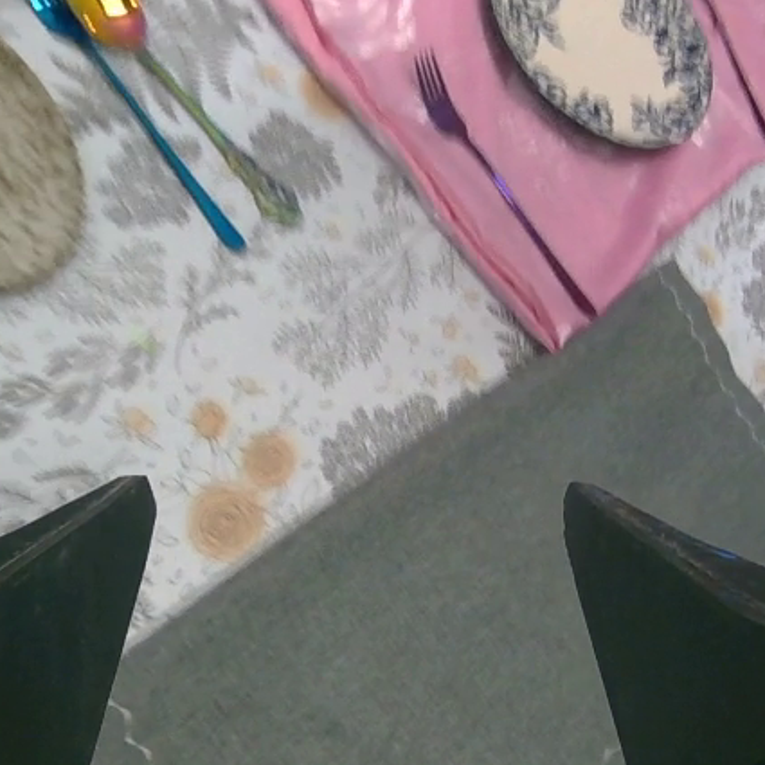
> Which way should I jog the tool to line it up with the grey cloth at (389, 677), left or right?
The answer is right.
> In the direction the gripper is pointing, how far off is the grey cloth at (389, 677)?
About 2.0 in along the axis.
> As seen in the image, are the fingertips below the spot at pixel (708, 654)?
No.
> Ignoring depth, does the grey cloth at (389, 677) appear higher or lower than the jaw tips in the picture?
In the picture, the grey cloth at (389, 677) appears lower than the jaw tips.
